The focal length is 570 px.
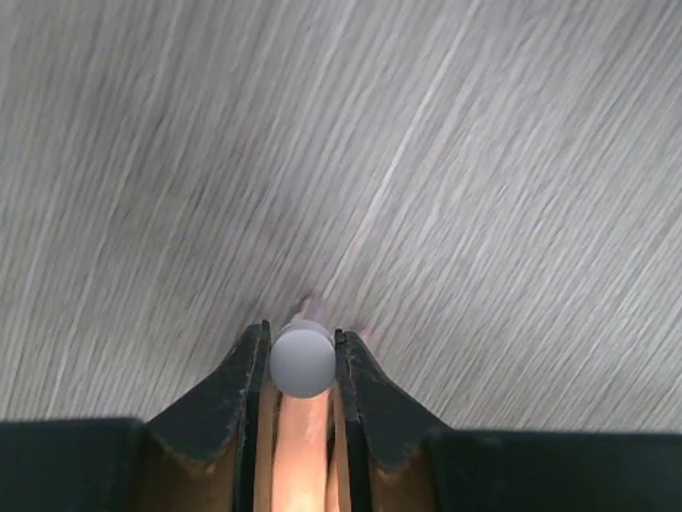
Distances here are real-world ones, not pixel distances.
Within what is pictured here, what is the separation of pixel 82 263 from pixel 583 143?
0.156 m

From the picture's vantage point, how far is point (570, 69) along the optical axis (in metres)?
0.166

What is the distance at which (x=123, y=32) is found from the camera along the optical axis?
149mm

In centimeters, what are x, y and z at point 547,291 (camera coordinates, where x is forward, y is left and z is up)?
(19.2, -6.8, -1.2)

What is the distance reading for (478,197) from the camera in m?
0.177

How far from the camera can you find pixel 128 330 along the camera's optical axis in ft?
0.589

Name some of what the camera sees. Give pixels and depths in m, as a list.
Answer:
- brush cap (303,359): 0.129 m

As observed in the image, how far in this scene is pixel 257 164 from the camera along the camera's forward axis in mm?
166

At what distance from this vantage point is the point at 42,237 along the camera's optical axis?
166 millimetres

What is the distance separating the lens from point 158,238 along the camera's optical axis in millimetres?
170

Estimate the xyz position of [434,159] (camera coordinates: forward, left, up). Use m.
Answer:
(0.171, -0.028, 0.028)

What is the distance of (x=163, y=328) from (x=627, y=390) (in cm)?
16.7

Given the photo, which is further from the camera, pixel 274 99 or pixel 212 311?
pixel 212 311

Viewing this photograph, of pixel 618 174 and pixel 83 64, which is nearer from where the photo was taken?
pixel 83 64

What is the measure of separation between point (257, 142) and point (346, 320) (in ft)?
0.209

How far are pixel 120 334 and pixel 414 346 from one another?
0.097m

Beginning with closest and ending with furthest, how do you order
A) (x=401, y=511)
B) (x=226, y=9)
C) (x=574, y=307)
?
(x=401, y=511) → (x=226, y=9) → (x=574, y=307)

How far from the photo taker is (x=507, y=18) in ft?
0.523
